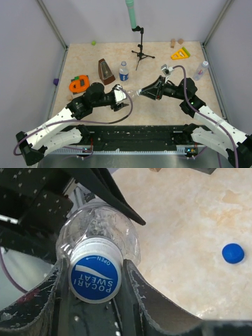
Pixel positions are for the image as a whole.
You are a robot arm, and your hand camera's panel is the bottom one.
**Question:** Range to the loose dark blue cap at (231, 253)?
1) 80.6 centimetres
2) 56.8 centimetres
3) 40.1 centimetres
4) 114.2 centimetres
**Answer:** 3

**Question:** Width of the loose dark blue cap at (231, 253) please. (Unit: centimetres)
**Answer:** 3.0 centimetres

